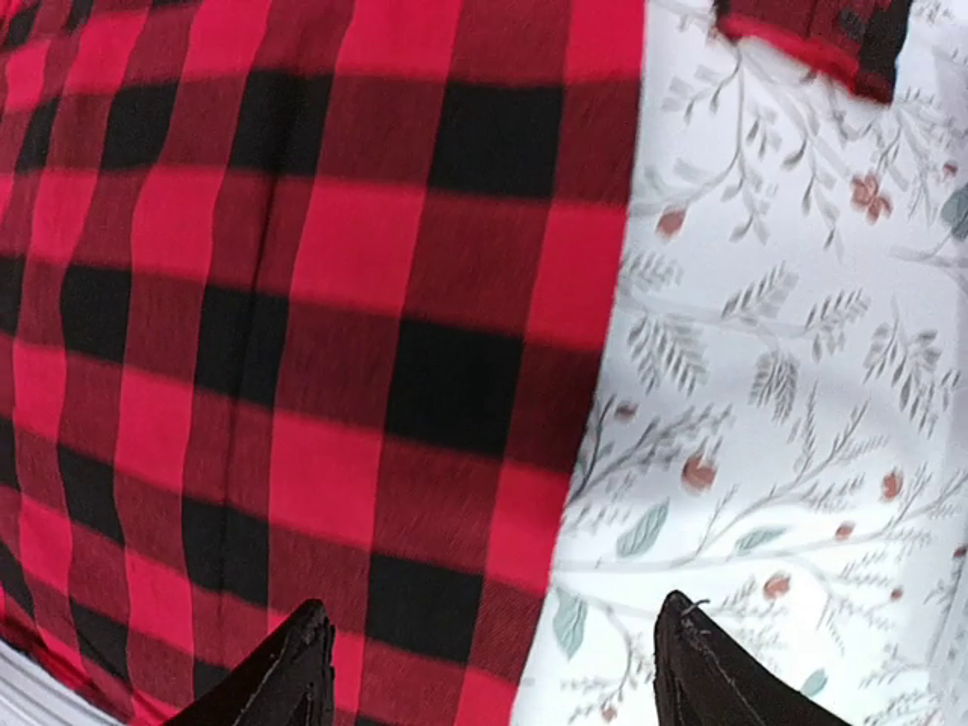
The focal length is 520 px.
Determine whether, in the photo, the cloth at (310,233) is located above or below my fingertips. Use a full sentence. In the photo, the cloth at (310,233) is above the fingertips.
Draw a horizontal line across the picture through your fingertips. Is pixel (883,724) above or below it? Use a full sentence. In the picture, pixel (883,724) is below the fingertips.
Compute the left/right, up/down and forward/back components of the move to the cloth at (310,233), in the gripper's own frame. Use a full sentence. The hand-frame displacement from the fingertips to the cloth at (310,233) is 59 mm to the left, 57 mm up and 99 mm forward.
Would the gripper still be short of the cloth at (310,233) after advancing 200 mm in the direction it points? no
